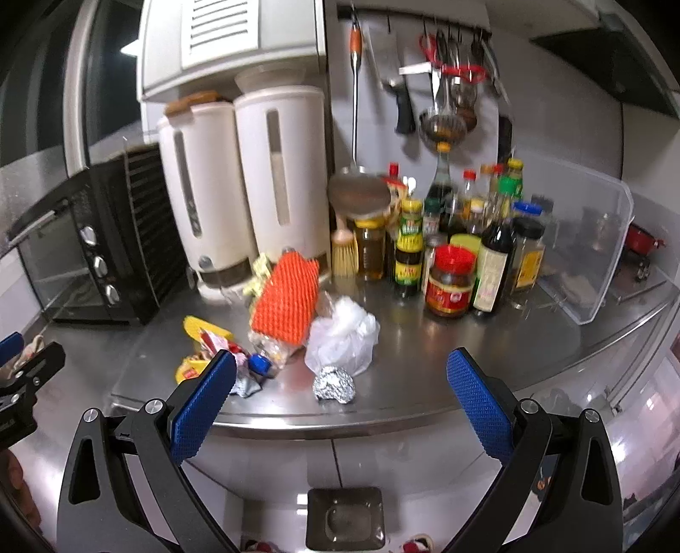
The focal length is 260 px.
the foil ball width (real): 52 millimeters
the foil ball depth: 294 millimeters
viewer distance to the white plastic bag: 322 millimeters
